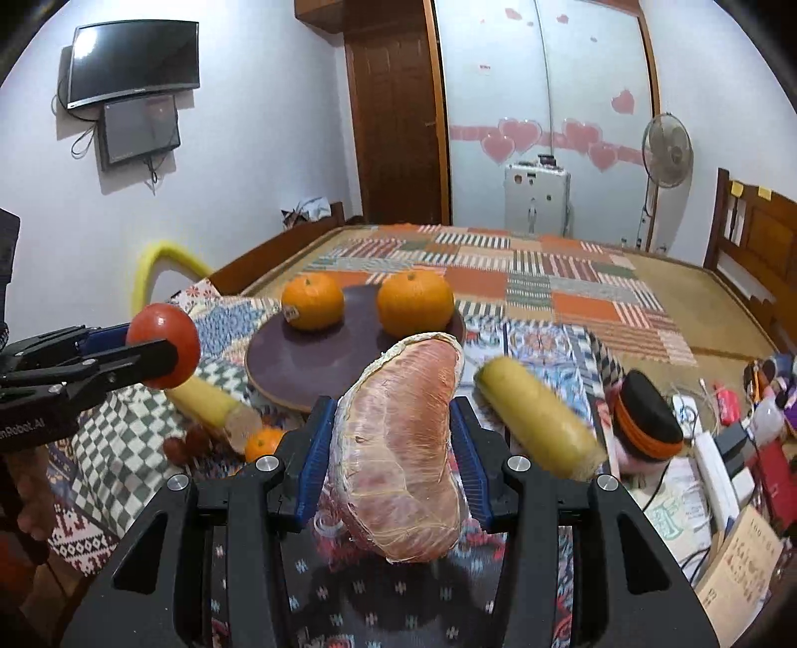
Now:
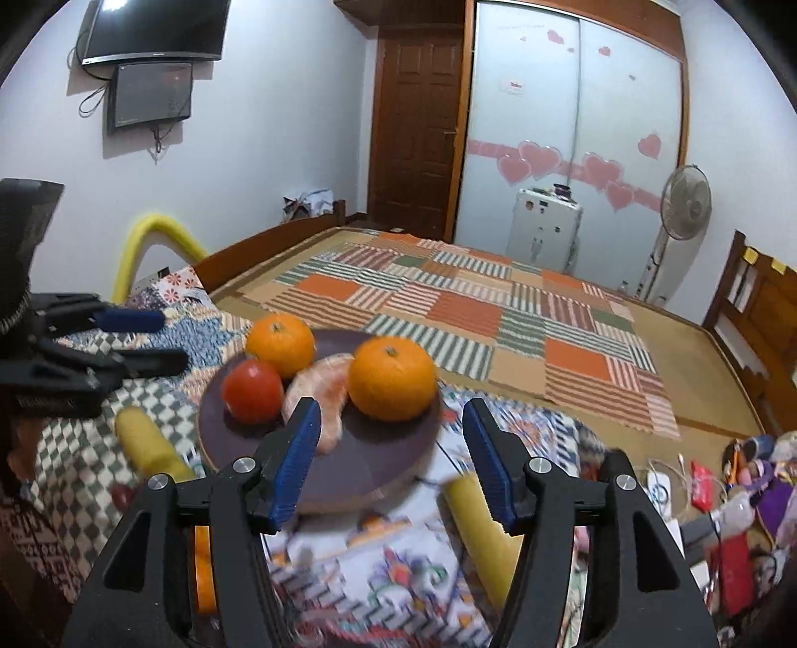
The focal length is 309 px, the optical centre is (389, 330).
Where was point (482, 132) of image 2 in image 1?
[461, 117]
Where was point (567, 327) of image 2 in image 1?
[571, 281]
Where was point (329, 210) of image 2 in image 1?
[327, 213]
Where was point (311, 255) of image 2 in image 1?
[318, 255]
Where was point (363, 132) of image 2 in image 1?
[347, 137]
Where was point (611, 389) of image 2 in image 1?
[622, 328]
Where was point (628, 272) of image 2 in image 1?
[625, 229]
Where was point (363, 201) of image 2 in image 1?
[358, 202]
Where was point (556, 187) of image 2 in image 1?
[540, 158]
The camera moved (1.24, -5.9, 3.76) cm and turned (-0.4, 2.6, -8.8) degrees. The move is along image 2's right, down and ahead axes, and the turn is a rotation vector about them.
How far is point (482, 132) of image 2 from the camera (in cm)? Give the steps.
Same point in image 1: (461, 117)
Lens distortion: too large to triangulate
Depth by eye ≈ 161.5 cm
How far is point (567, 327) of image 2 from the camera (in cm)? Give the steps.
Same point in image 1: (571, 281)
Lens distortion: too large to triangulate
Depth by eye ≈ 76.7 cm
